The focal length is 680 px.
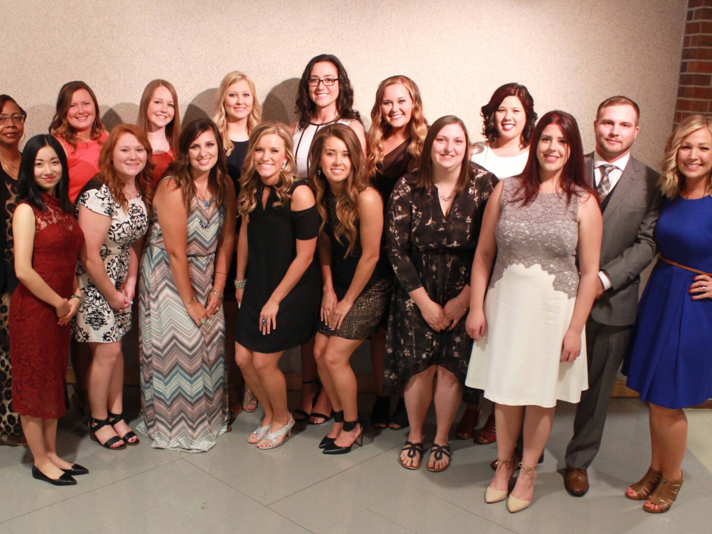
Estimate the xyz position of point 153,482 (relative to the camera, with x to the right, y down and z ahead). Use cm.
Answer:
(-98, 104, 321)

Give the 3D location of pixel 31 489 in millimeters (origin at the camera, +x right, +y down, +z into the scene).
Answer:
(-1525, 1045, 3101)

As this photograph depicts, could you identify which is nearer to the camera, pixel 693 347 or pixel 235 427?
pixel 693 347

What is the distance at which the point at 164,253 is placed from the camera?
3440mm

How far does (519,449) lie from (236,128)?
232 cm

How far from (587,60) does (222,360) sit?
286 cm

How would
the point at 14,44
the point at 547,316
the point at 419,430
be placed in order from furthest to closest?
the point at 14,44 → the point at 419,430 → the point at 547,316

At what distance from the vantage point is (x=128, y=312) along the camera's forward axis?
138 inches

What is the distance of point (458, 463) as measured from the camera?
353 cm

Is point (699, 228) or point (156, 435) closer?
point (699, 228)

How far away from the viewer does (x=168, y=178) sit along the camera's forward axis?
10.8ft

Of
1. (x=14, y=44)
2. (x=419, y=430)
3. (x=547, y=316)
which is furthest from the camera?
(x=14, y=44)

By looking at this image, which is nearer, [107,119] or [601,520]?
[601,520]

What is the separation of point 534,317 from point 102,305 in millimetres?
2089

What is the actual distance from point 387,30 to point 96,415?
2849mm

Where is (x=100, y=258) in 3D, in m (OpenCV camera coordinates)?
(-1.25, -0.04, 3.24)

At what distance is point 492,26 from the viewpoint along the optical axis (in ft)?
13.9

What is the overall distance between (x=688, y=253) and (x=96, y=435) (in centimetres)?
302

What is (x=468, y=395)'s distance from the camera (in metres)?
3.66

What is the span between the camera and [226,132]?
3740 mm

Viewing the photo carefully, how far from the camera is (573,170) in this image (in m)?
2.88

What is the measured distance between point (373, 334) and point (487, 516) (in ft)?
3.59

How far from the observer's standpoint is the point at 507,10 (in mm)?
4225
